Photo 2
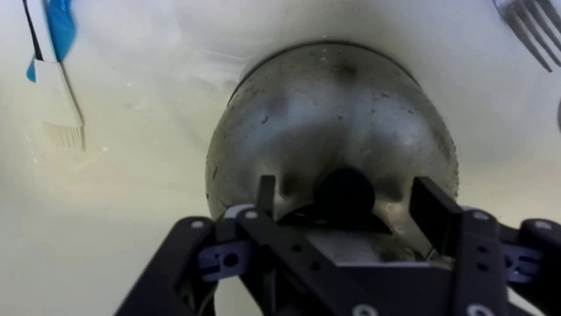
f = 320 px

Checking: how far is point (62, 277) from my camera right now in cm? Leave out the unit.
30.2
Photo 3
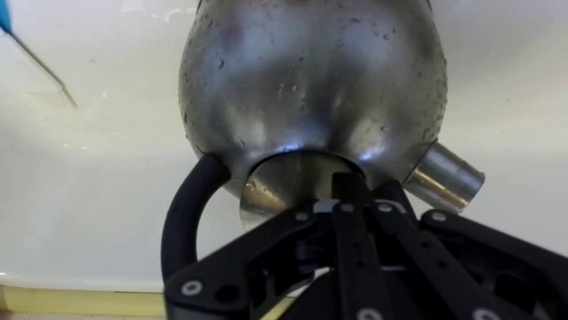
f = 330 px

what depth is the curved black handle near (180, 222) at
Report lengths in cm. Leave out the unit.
14.7
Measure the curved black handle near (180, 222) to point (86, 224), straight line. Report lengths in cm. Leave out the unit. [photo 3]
28.2
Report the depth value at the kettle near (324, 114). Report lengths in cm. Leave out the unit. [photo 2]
18.4
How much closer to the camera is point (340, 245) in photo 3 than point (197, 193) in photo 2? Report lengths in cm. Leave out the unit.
24.7
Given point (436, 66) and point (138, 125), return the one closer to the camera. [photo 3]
point (436, 66)
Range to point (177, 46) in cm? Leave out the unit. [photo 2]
26.3
